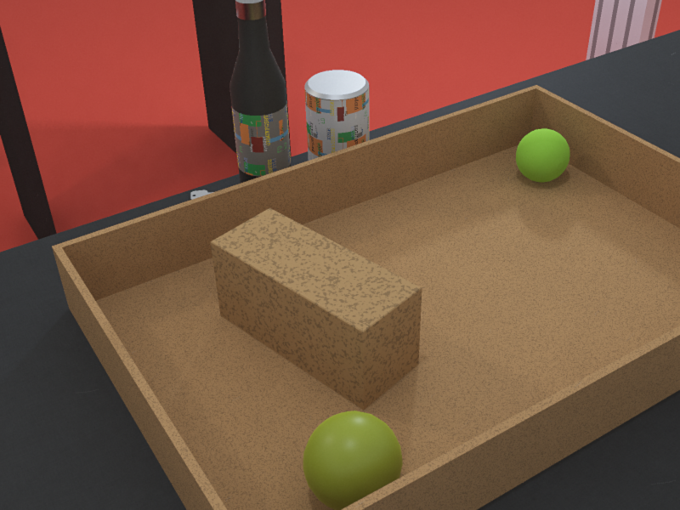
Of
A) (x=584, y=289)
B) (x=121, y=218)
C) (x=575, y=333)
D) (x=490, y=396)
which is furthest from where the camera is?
(x=121, y=218)

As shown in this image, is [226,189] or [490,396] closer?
[490,396]

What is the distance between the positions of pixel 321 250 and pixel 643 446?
309 millimetres

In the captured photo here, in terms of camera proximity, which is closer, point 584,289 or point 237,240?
point 237,240

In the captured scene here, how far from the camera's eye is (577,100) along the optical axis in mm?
1161

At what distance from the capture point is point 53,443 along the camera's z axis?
68.9cm

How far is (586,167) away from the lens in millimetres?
997

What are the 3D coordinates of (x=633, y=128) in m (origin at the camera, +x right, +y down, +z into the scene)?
(0.380, -0.163, 1.093)

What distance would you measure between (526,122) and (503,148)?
42mm

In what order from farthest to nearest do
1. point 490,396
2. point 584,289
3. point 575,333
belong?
point 584,289 > point 575,333 > point 490,396

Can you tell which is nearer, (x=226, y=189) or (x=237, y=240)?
(x=237, y=240)

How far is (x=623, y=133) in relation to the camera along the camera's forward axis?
3.054ft

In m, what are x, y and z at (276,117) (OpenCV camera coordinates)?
(-0.068, -0.147, 0.907)

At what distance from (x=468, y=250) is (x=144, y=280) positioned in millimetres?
335

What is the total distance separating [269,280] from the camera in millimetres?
716

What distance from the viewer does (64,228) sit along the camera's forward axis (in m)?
2.412

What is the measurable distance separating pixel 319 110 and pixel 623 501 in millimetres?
529

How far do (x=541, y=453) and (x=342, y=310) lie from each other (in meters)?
0.187

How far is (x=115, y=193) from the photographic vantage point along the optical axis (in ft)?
8.388

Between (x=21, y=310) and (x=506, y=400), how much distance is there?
1.543ft

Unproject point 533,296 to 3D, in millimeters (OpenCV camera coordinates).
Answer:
(188, 40, 821)

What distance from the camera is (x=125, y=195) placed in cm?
254.4

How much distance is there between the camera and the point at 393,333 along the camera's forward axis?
0.691 meters
